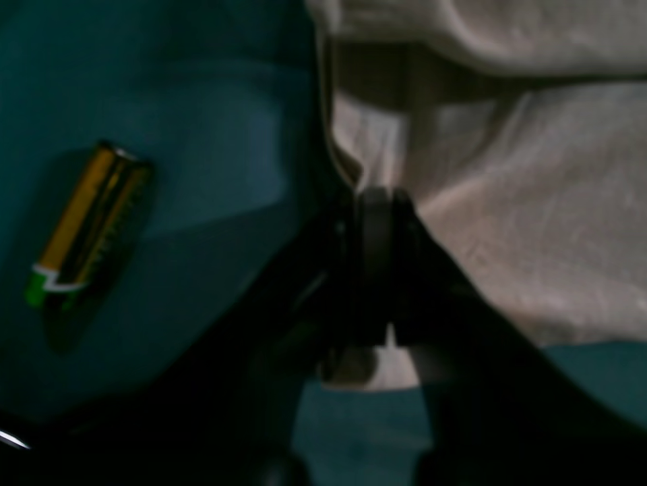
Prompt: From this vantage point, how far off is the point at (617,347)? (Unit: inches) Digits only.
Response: 4.6

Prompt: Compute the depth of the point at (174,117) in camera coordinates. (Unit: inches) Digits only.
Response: 4.4

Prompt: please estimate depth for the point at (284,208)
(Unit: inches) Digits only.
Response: 4.6

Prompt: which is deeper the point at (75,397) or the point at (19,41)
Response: point at (75,397)

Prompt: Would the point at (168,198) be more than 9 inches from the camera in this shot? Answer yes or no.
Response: No.

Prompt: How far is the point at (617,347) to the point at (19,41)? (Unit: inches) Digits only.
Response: 8.1

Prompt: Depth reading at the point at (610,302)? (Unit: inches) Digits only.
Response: 4.4

